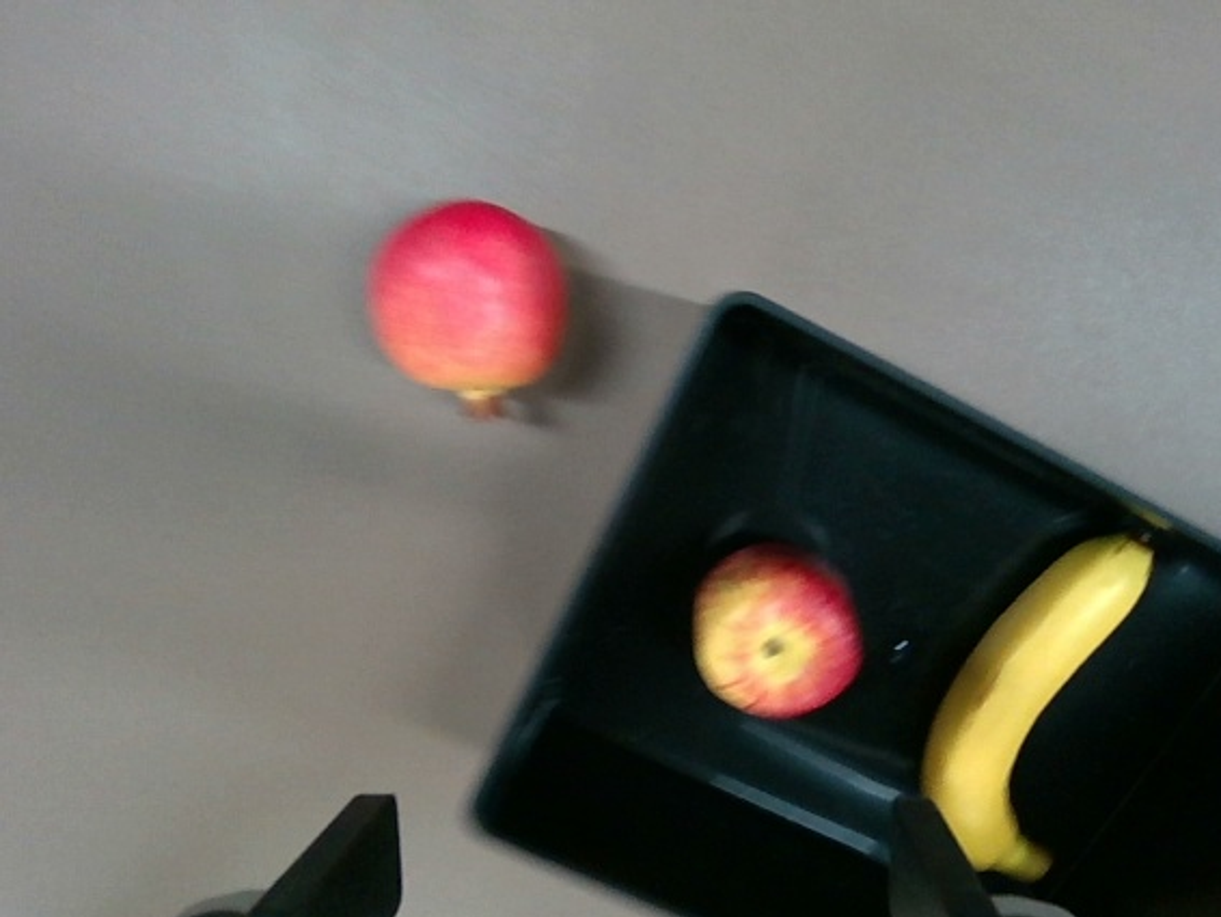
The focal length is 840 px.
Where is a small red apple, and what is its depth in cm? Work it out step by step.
Location: (779, 641)
Opposite edges: (777, 544), (777, 717)
Size in pixels = 717 - 544 = 173 px
Physical size ≈ 7.5 cm
Distance from the camera = focal length × physical size / size in pixels = 840 × 7.5 / 173 = 36.4 cm
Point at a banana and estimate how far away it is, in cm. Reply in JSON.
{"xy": [1071, 609], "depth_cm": 37.0}
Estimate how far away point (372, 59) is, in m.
0.355
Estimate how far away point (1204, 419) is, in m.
0.382
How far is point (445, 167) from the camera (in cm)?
36.5
